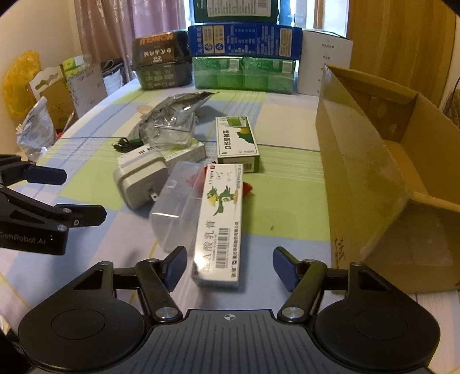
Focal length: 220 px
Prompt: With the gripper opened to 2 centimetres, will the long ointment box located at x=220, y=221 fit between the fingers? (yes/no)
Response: no

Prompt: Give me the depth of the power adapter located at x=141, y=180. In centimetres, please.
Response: 21.8 centimetres

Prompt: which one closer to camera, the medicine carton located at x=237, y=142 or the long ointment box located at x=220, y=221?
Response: the long ointment box

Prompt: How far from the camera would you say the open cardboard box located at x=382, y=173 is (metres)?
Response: 0.109 metres

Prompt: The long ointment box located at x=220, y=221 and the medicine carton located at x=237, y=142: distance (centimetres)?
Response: 14.3 centimetres

